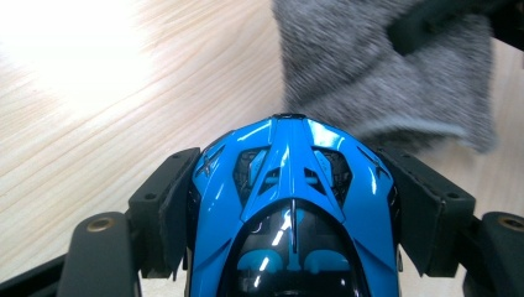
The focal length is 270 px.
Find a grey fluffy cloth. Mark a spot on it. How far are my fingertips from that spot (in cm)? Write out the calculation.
Where the fingertips would meet: at (286, 164), depth: about 11.2 cm
Grey fluffy cloth: at (408, 102), depth: about 15.6 cm
Forward = object depth - fingertip depth = 15.6 - 11.2 = 4.4 cm
Right of the fingertips: about 7.6 cm
Down from the fingertips: about -3.4 cm
Straight-line distance = sqrt(forward^2 + right^2 + down^2) = sqrt(4.4^2 + 7.6^2 + (-3.4)^2) = 9.4 cm
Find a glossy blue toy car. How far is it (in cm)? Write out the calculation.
Position in the image: (293, 213)
Edge pixels: (188, 204), (396, 204)
Apparent size = 396 - 188 = 208 px
Physical size: about 5.9 cm
Distance = focal length * physical size / apparent size = 270 * 5.9 / 208 = 7.7 cm
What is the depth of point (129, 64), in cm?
23.1
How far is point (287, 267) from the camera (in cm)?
6.5
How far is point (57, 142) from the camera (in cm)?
18.4
